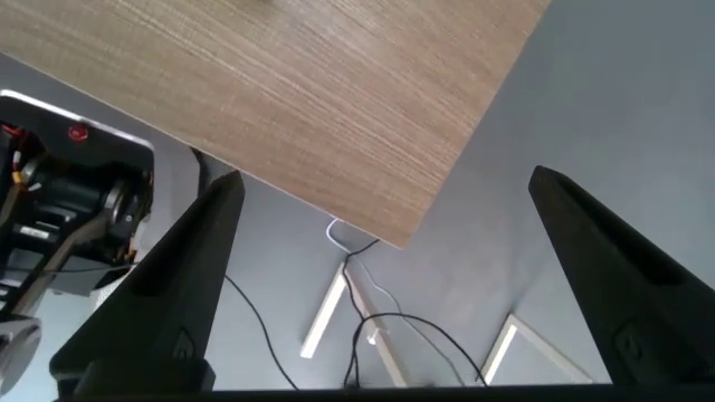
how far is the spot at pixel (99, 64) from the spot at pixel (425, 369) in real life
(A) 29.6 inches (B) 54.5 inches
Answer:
(B)
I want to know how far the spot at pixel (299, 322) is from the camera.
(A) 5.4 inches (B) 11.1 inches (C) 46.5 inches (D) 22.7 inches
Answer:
(C)
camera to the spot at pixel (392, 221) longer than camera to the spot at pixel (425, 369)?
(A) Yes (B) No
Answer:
(B)
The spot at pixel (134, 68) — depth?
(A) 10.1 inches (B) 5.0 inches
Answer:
(A)
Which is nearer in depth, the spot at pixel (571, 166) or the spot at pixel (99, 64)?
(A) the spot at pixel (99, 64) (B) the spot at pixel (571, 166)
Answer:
(A)
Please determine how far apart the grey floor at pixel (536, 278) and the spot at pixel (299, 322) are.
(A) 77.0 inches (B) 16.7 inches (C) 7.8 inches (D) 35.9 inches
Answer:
(D)
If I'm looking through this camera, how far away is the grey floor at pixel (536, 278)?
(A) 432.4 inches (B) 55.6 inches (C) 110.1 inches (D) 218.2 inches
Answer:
(B)
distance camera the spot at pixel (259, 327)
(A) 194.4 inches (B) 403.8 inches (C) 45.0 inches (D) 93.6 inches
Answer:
(C)
